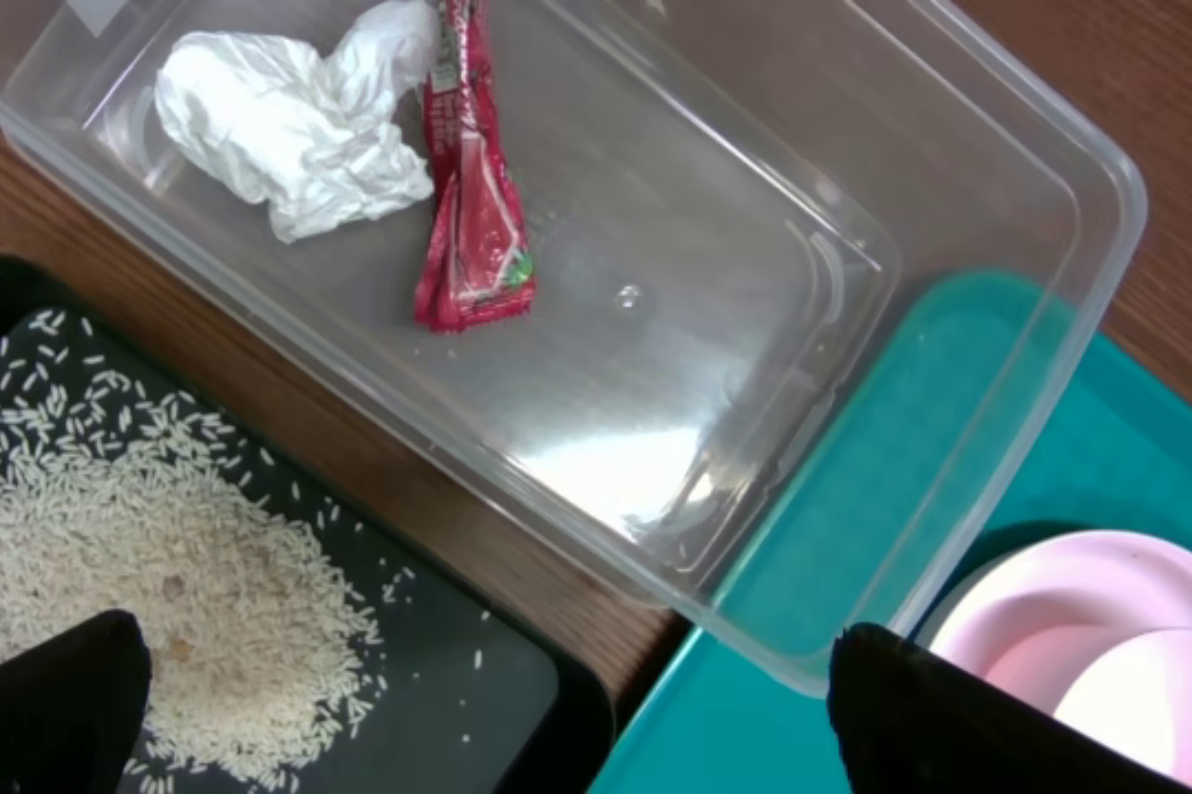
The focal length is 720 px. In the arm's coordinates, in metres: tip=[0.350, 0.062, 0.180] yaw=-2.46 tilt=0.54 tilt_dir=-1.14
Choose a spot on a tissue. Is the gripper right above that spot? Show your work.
Tissue: at (272, 111)
Spot straight below the gripper: (416, 518)
Gap right in the picture ≈ -0.050 m
Gap up in the picture ≈ 0.131 m
Picture right, in the arm's axes = (cos(yaw), sin(yaw)) = (cos(-2.46), sin(-2.46)) = (-0.777, -0.630)
Picture up, in the arm's axes = (-sin(yaw), cos(yaw)) = (0.630, -0.777)
Move = gap right × picture right + gap up × picture up = -0.050 × (-0.777, -0.630) + 0.131 × (0.630, -0.777) = (0.121, -0.070) m
New position = tip + move = (0.350, 0.062) + (0.121, -0.070) = (0.471, -0.008) m
Distance to move = √(0.121² + (-0.070)²) = 0.140 m
Lined up (within 0.02 m)? 0.140 ≥ 0.02, so no
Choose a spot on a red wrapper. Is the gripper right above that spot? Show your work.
Red wrapper: at (477, 276)
Spot straight below the gripper: (416, 518)
Gap right in the picture ≈ 0.019 m
Gap up in the picture ≈ 0.088 m
Picture right, in the arm's axes = (cos(yaw), sin(yaw)) = (cos(-2.46), sin(-2.46)) = (-0.777, -0.630)
Picture up, in the arm's axes = (-sin(yaw), cos(yaw)) = (0.630, -0.777)
Move = gap right × picture right + gap up × picture up = 0.019 × (-0.777, -0.630) + 0.088 × (0.630, -0.777) = (0.041, -0.080) m
New position = tip + move = (0.350, 0.062) + (0.041, -0.080) = (0.391, -0.018) m
Distance to move = √(0.041² + (-0.080)²) = 0.090 m
Lined up (within 0.02 m)? 0.090 ≥ 0.02, so no
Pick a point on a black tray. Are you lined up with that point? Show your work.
Black tray: at (530, 717)
Spot straight below the gripper: (416, 518)
Gap right in the picture ≈ 0.046 m
Gap up in the picture ≈ -0.077 m
Picture right, in the arm's axes = (cos(yaw), sin(yaw)) = (cos(-2.46), sin(-2.46)) = (-0.777, -0.630)
Picture up, in the arm's axes = (-sin(yaw), cos(yaw)) = (0.630, -0.777)
Move = gap right × picture right + gap up × picture up = 0.046 × (-0.777, -0.630) + (-0.077) × (0.630, -0.777) = (-0.084, 0.031) m
New position = tip + move = (0.350, 0.062) + (-0.084, 0.031) = (0.266, 0.093) m
Distance to move = √((-0.084)² + 0.031²) = 0.090 m
Lined up (within 0.02 m)? 0.090 ≥ 0.02, so no
